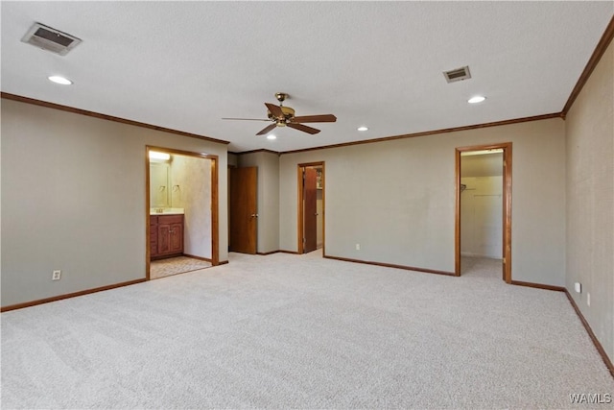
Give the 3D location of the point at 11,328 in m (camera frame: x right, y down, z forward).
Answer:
(-2.78, 1.17, 2.81)

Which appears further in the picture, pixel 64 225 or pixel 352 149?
pixel 352 149

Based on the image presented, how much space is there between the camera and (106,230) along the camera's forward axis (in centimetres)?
412

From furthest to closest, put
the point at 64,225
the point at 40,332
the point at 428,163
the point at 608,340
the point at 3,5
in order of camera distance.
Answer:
1. the point at 428,163
2. the point at 64,225
3. the point at 40,332
4. the point at 608,340
5. the point at 3,5

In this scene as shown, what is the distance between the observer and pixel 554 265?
404 cm

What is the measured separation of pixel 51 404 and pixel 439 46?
3489mm

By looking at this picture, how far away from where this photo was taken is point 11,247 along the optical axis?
332cm

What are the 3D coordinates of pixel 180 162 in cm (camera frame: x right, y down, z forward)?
(-280, -94, 661)

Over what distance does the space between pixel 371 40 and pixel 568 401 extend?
104 inches

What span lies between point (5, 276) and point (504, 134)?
659 cm

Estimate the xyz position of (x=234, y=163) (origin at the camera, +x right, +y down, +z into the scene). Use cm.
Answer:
(-176, -100, 723)

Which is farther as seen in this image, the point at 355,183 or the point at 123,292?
the point at 355,183

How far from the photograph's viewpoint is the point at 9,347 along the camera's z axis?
2438mm

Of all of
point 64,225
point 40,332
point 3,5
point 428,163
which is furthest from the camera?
point 428,163

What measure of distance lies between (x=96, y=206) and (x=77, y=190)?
301mm

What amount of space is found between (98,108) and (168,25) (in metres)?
2.42

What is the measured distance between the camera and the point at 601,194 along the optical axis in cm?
237

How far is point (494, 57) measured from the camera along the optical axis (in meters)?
2.41

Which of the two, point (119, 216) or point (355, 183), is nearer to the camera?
point (119, 216)

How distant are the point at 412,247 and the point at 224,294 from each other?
10.6ft

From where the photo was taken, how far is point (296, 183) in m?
6.84

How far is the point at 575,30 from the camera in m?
2.03

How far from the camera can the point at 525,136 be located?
4.23m
